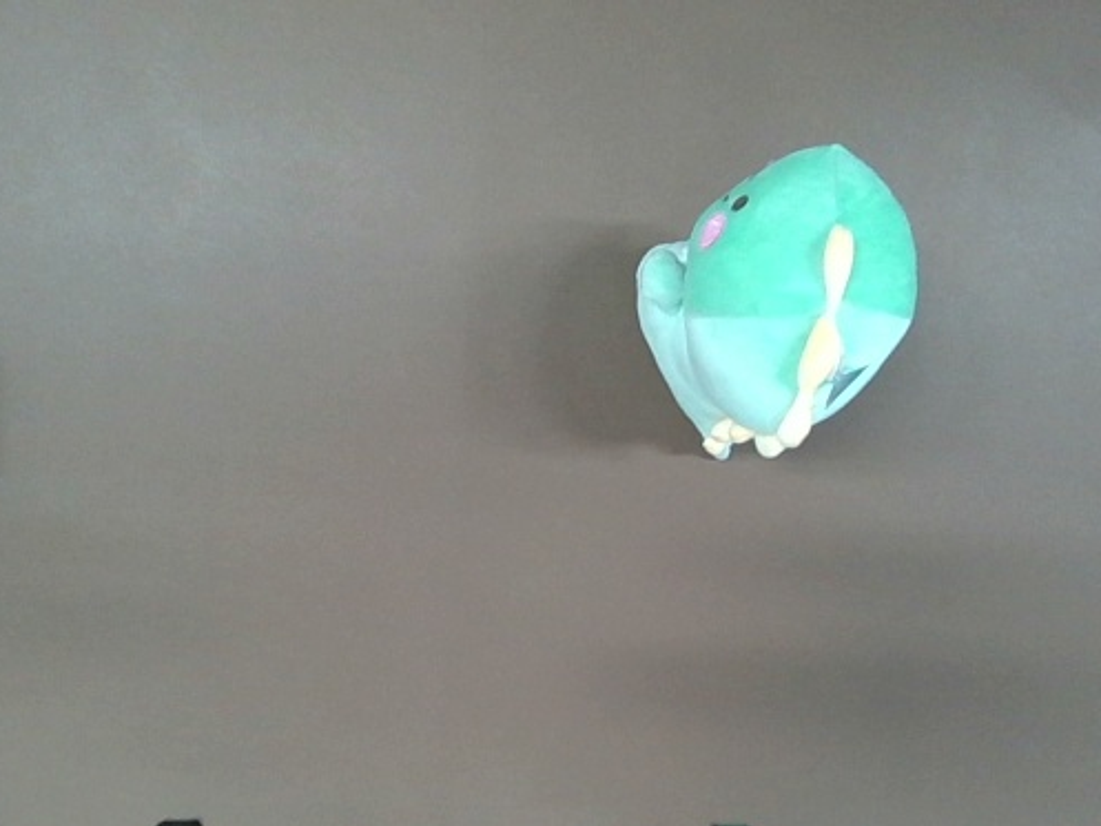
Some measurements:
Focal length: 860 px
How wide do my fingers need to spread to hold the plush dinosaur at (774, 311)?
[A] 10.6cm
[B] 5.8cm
A
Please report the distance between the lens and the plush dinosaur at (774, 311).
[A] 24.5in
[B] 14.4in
B
